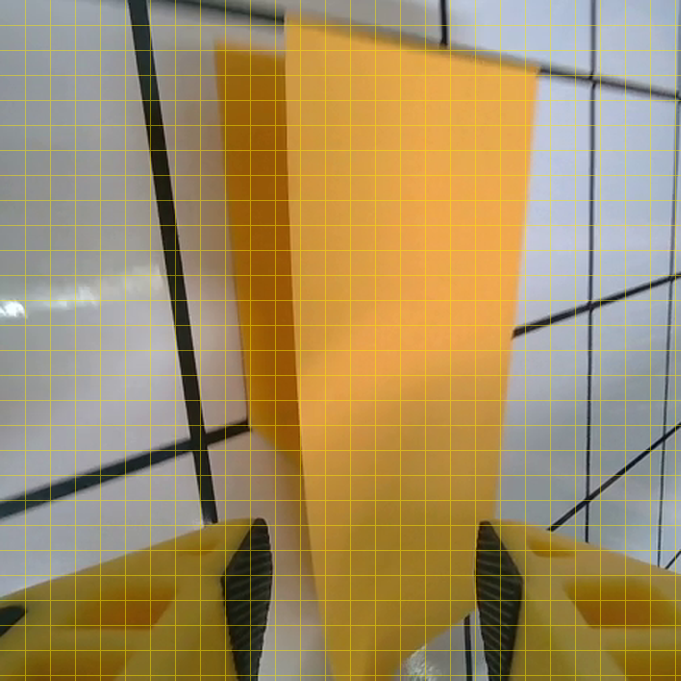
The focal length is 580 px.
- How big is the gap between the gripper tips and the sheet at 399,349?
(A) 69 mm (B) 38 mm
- A
